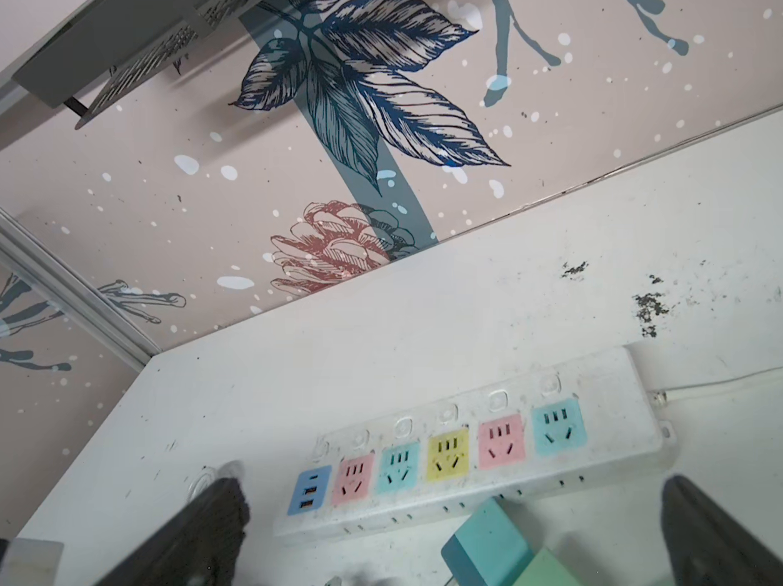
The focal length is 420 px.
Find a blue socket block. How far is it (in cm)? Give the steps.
Location: (559, 430)
Edge pixels: (533, 434), (582, 420)
Apparent span = √((582 - 533)² + (434 - 420)²) = 51 px
Actual span ≈ 3.4 cm
Depth = focal length · actual span / apparent span = 420 · 3.4 / 51 = 28.0 cm
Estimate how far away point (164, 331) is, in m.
0.809
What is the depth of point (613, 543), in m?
0.249
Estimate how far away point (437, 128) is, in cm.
56.3
